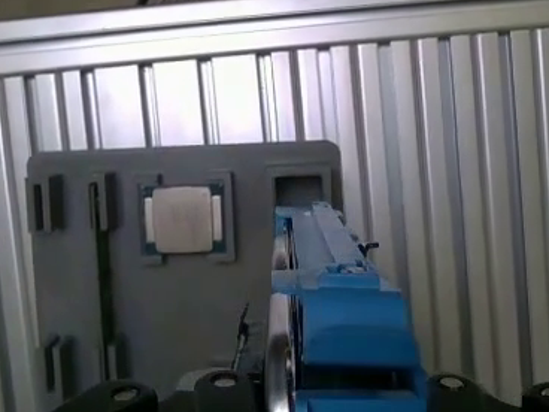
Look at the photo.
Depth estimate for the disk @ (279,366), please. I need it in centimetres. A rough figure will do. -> 12 cm
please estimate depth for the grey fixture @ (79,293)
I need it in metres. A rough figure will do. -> 0.39 m
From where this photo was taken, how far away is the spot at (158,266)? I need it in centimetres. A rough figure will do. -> 39 cm
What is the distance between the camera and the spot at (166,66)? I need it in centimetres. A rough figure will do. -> 38 cm
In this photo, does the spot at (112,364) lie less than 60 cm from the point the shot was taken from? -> yep
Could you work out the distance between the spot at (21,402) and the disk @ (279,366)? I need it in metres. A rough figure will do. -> 0.35 m
